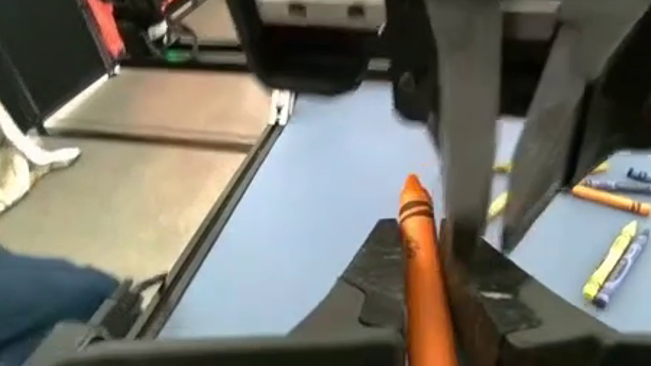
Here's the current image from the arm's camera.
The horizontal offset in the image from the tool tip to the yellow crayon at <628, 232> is 19cm right.
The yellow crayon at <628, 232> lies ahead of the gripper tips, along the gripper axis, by 23cm.
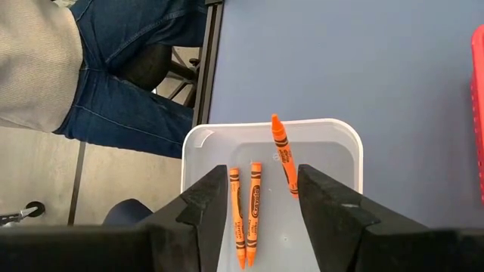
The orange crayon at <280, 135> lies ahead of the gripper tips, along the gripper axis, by 5cm.
